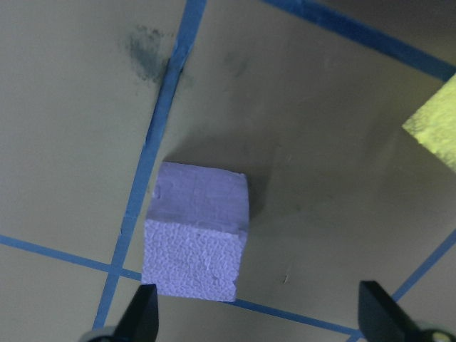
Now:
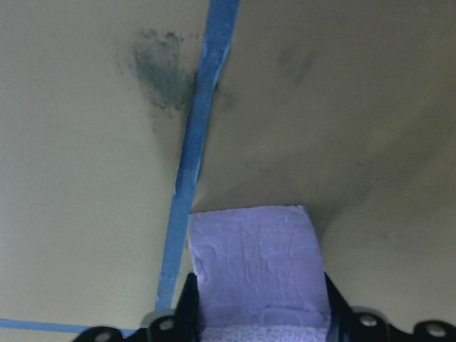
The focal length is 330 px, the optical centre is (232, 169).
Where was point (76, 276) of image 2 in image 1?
[61, 202]
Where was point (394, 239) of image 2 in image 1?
[305, 211]
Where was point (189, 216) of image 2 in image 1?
[152, 164]
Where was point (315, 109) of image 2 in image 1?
[248, 97]
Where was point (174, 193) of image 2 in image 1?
[144, 144]
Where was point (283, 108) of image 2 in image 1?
[226, 93]
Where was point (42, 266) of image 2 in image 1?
[37, 189]
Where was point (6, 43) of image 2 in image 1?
[48, 18]
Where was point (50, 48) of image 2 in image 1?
[76, 27]
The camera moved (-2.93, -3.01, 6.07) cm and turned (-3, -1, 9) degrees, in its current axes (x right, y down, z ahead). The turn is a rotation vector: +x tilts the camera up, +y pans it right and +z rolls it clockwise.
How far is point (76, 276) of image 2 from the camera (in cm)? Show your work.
In image 1: (61, 202)
Lens distortion: small
Without the rotation = (61, 202) rotated by (3, 1, -9) degrees = (75, 210)
Parallax in y = 210 - 276 = -66 px
Pixels from centre = 210 - 169 = 41 px
Depth = (focal length · move down - pixels from centre · move ahead) / parallax = (330 · (-3.01) - 41 · 6.07) / (-66) = (-993.3 - 248.87) / (-66) = -1242.17 / (-66) = 18.8 cm
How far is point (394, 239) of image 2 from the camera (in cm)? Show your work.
In image 1: (305, 211)
Lens distortion: small
Without the rotation = (305, 211) rotated by (3, 1, -9) degrees = (315, 181)
Parallax in x = 315 - 394 = -79 px
Pixels from centre = 315 - 232 = 83 px
Depth = (focal length · move right - pixels from centre · move ahead) / parallax = (330 · (-2.93) - 83 · 6.07) / (-79) = (-966.9 - 503.81) / (-79) = -1470.71 / (-79) = 18.6 cm
